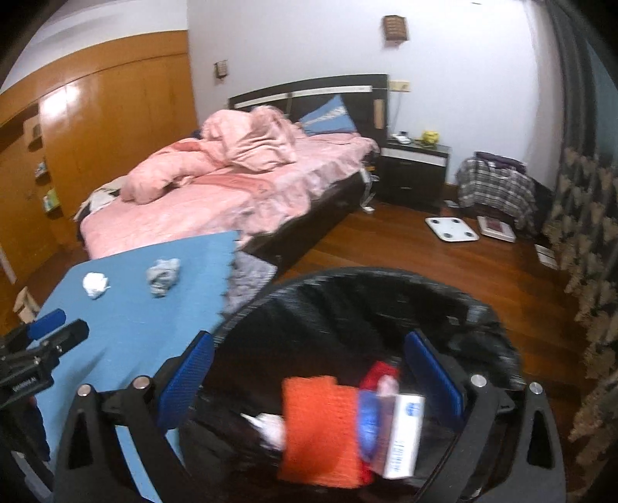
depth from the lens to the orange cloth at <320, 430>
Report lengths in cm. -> About 23.4 centimetres
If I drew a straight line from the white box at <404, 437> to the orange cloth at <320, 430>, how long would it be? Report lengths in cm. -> About 10.0 centimetres
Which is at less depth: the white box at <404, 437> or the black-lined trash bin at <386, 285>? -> The white box
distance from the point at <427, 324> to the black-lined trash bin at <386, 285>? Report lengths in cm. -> About 7.7 centimetres
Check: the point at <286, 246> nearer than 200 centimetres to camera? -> Yep
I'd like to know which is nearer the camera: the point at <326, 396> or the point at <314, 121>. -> The point at <326, 396>
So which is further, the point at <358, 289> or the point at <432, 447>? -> The point at <358, 289>
